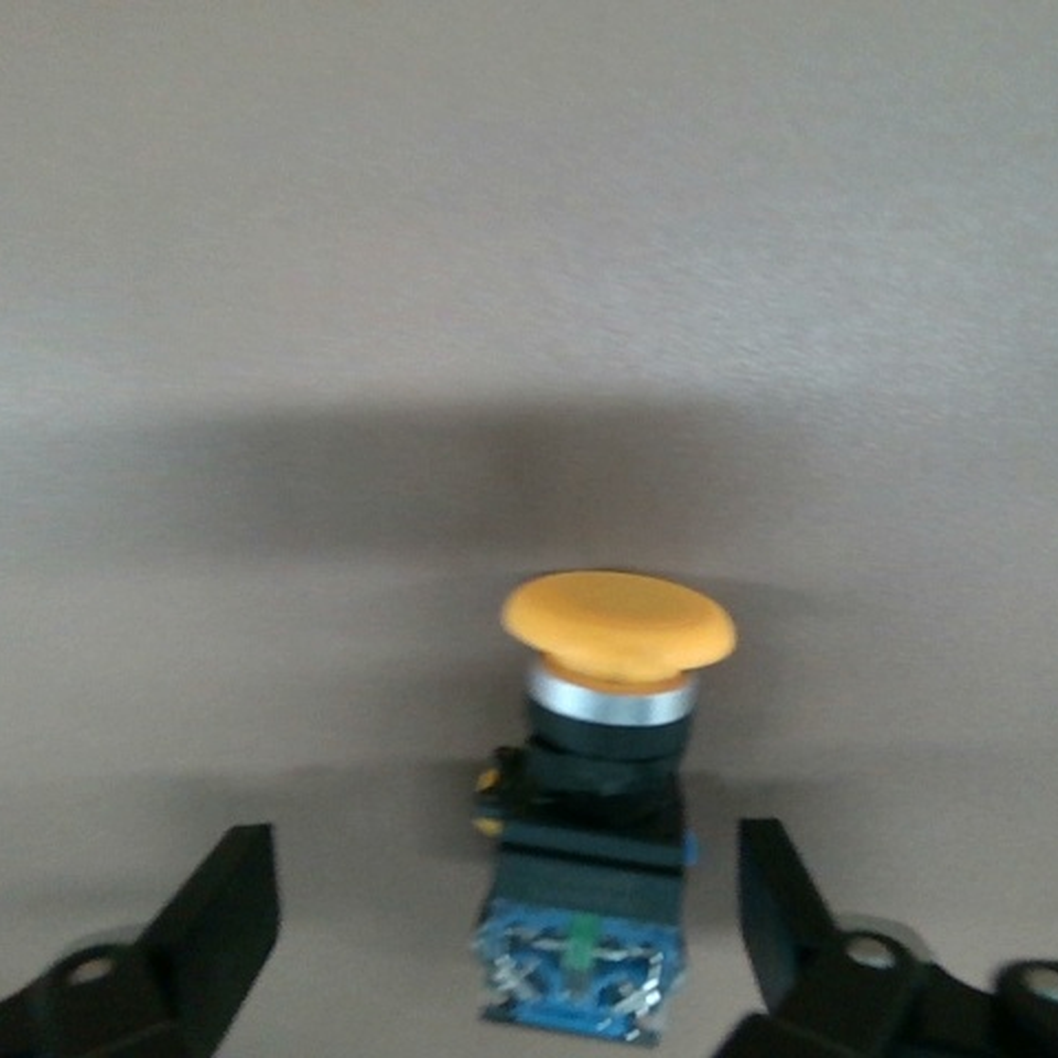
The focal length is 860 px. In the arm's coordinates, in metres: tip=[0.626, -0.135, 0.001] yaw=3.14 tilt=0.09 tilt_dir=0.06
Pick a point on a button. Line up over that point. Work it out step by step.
Button: pixel (600, 814)
Going straight down, the gripper lands at: (506, 842)
Error right in the picture ≈ 0.019 m
Error up in the picture ≈ 0.014 m
Picture right, in the arm's axes = (cos(yaw), sin(yaw)) = (cos(3.14), sin(3.14)) = (-1.000, 0.002)
Picture up, in the arm's axes = (-sin(yaw), cos(yaw)) = (-0.002, -1.000)
Move = error right × picture right + error up × picture up = 0.019 × (-1.000, 0.002) + 0.014 × (-0.002, -1.000) = (-0.019, -0.014) m
Target = tip + move = (0.626, -0.135) + (-0.019, -0.014) = (0.607, -0.149) m
Length of the move = √((-0.019)² + (-0.014)²) = 0.024 m
Lined up to begin with (within 0.02 m)? 0.024 ≥ 0.02, so no
